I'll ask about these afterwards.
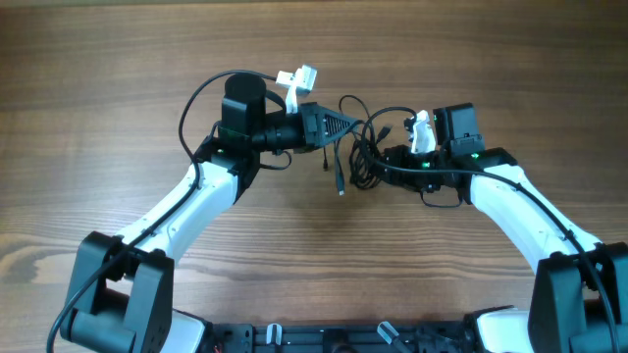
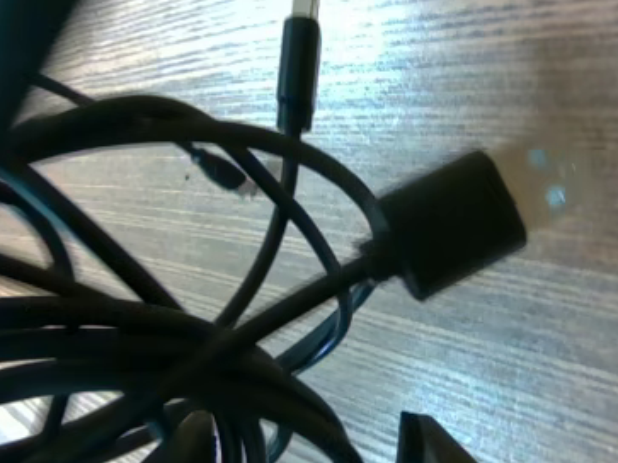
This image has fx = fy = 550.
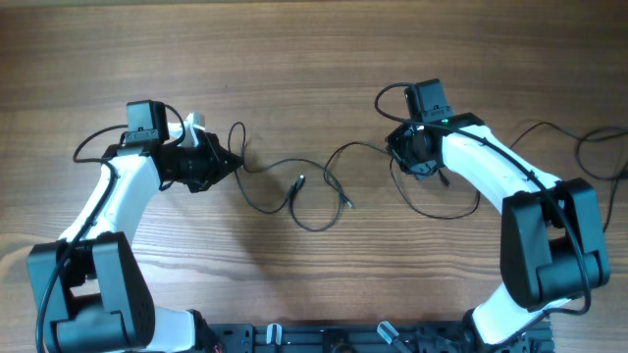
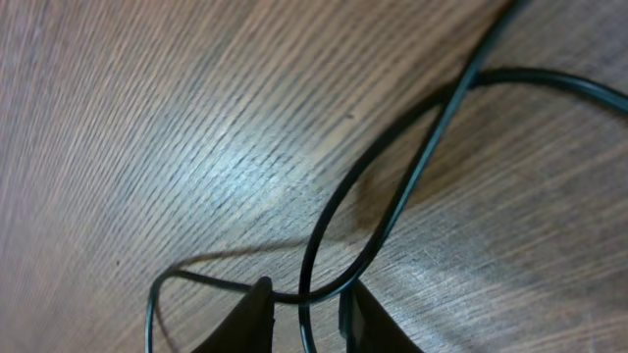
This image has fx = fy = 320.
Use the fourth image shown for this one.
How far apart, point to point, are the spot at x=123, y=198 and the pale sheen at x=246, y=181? 0.07 m
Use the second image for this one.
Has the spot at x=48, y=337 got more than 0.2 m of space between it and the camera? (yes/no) No
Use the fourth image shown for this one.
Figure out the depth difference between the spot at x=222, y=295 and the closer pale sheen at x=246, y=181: 0.03 m
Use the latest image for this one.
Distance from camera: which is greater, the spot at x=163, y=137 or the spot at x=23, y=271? The spot at x=23, y=271
